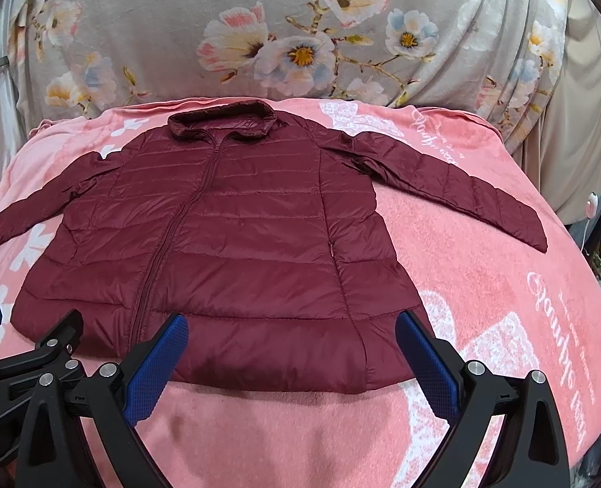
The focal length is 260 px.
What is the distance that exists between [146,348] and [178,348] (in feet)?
0.07

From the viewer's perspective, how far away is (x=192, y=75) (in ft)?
1.72

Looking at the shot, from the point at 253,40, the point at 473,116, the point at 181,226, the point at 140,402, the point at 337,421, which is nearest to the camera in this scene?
the point at 140,402

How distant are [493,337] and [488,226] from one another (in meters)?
0.21

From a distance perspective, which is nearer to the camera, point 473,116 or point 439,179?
point 439,179

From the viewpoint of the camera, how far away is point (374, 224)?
29.6 centimetres

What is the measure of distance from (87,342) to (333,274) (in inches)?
9.96

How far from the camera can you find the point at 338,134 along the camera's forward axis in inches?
19.15

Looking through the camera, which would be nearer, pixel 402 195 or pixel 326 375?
pixel 326 375

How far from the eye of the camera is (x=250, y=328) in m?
0.19

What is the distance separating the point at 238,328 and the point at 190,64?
64.3 cm

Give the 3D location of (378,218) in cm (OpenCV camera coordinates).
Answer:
(9.6, -3.1, 30.5)

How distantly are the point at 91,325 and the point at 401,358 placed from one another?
0.899 ft

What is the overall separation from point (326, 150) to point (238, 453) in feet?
1.46

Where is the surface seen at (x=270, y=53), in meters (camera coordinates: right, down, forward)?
(-0.070, -0.469, 0.503)

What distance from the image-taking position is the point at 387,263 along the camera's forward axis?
25.8 centimetres

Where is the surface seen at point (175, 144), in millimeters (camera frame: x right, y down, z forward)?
(-255, -204, 453)

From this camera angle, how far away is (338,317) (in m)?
0.21

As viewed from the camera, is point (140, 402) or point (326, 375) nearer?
point (140, 402)

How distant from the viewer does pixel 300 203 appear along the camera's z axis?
12.59 inches

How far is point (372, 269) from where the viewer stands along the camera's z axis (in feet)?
0.82

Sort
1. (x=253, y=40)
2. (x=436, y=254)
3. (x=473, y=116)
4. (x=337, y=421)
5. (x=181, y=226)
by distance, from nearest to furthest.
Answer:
(x=337, y=421) < (x=181, y=226) < (x=436, y=254) < (x=253, y=40) < (x=473, y=116)

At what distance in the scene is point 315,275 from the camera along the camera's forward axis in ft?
0.78
